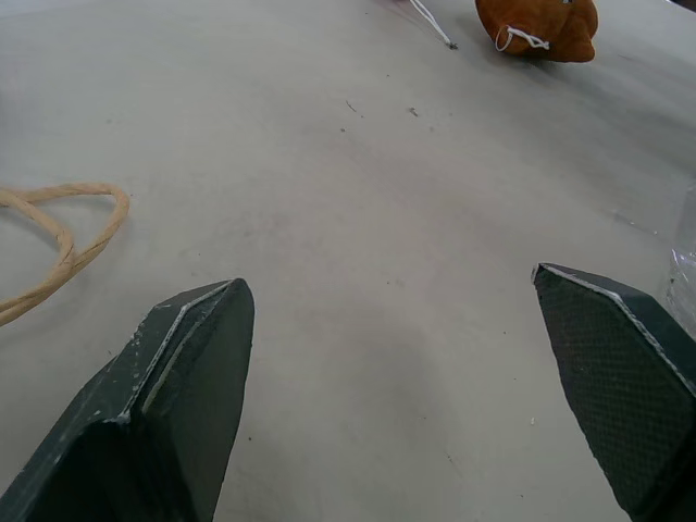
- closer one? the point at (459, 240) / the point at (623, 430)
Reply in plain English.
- The point at (623, 430).
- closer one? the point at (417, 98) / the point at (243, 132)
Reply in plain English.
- The point at (243, 132).
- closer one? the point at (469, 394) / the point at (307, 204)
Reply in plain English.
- The point at (469, 394).
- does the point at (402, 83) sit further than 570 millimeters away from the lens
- Nope
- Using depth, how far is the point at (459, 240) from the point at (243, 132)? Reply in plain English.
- Somewhere around 103 millimeters.
